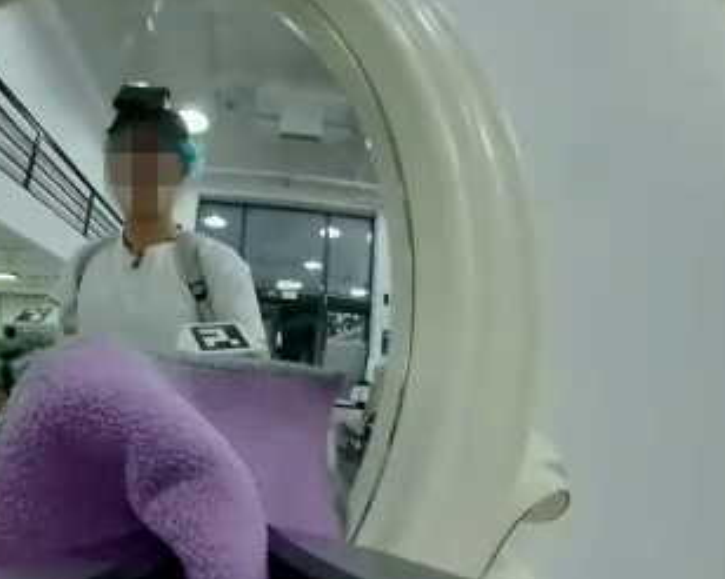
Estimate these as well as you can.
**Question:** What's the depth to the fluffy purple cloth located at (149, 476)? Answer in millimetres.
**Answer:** About 67 millimetres from the camera.

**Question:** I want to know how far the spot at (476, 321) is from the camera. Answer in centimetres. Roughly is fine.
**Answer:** About 16 centimetres from the camera.

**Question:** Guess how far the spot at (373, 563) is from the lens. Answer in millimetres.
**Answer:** Roughly 71 millimetres from the viewpoint.

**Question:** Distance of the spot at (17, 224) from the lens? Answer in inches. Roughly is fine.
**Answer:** It's 98 inches away.

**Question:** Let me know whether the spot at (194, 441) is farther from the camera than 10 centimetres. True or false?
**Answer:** False

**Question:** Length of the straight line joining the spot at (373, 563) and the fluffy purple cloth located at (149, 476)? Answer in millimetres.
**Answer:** Just about 59 millimetres.

